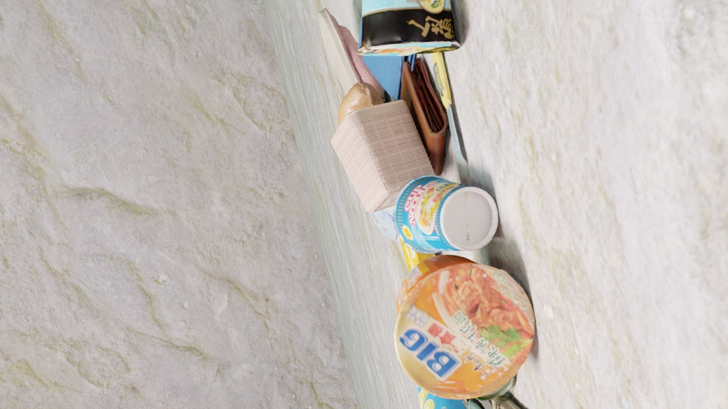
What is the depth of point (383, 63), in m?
0.826
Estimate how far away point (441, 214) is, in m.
0.644
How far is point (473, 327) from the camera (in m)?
0.624
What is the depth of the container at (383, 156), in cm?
77.4
